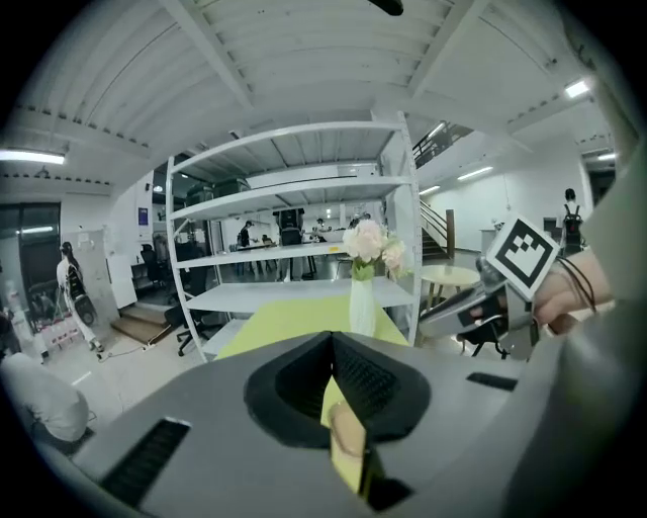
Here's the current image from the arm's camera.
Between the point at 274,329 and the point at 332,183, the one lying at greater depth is the point at 332,183.
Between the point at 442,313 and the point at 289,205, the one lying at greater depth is the point at 289,205.
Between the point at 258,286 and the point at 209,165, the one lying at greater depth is the point at 258,286.
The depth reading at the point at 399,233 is 1.32 m.
